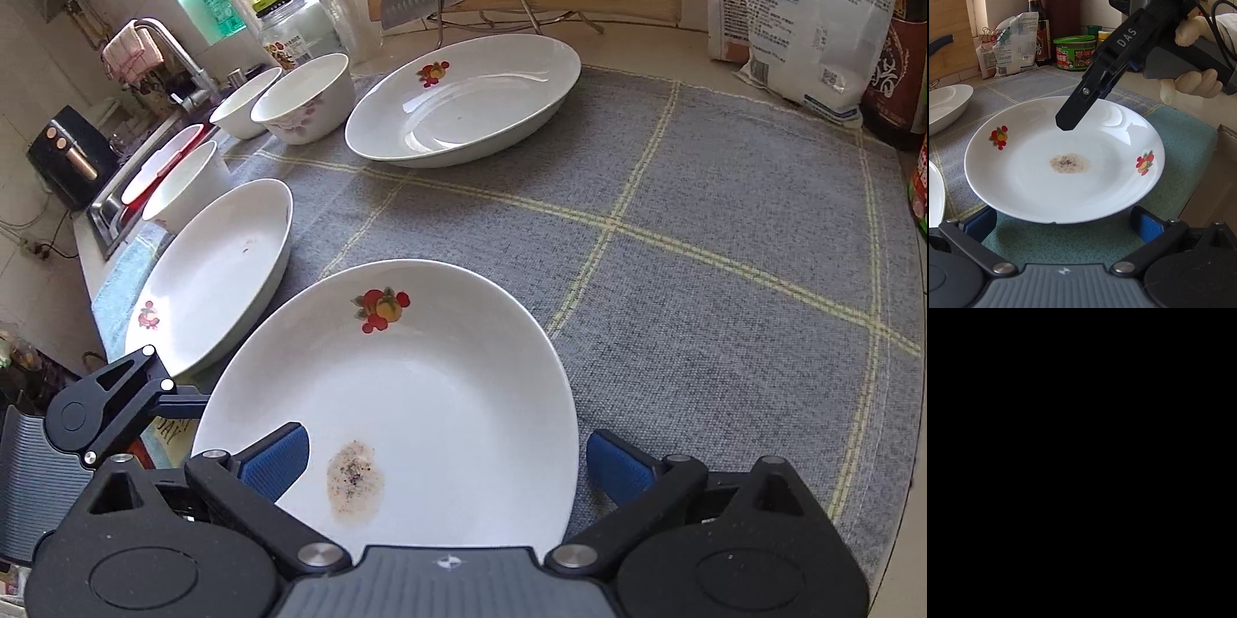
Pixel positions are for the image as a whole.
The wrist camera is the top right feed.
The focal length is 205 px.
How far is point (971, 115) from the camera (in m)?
0.301
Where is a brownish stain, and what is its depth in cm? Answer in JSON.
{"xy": [1069, 163], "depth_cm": 19.7}
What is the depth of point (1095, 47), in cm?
45.5
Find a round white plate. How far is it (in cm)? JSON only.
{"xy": [1022, 178], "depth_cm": 18.4}
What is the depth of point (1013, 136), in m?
0.227
